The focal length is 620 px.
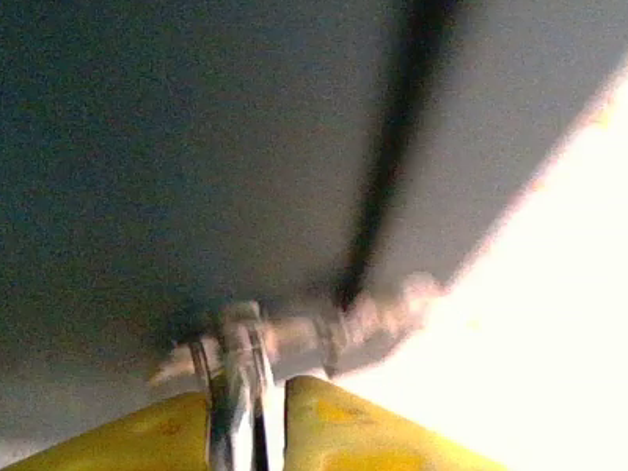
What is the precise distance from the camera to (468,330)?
655 millimetres

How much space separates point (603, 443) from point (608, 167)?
0.288 m

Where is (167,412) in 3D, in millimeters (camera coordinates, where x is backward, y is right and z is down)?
(-81, -19, 23)

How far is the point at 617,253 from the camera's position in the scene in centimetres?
68.2

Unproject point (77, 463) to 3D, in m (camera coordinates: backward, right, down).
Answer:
(-0.068, -0.026, 0.025)

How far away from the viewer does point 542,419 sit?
2.071ft

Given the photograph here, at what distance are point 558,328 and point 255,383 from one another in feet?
2.061

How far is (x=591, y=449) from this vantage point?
0.624 m

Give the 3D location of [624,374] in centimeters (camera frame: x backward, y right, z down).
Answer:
(-64.5, 30.0, 13.4)

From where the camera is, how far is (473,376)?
64.2 cm

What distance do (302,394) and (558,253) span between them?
64.7 centimetres

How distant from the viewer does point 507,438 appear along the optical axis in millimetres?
625

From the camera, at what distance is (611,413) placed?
63.5 cm

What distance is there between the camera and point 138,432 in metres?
0.075

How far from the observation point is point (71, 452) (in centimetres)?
7.0
